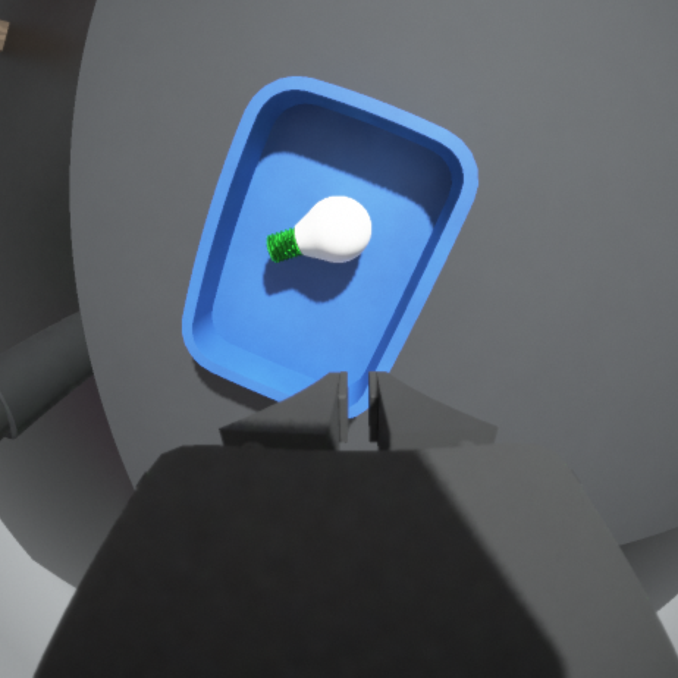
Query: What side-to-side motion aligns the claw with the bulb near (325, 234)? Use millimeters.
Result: 13 millimeters left
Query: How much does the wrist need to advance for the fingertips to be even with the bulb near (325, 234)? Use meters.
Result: approx. 0.046 meters
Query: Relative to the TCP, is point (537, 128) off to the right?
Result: yes
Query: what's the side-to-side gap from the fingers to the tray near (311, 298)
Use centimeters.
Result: 2.3 centimeters left
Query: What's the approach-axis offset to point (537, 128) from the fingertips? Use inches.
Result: approx. 2.8 inches
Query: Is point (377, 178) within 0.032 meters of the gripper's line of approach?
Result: no
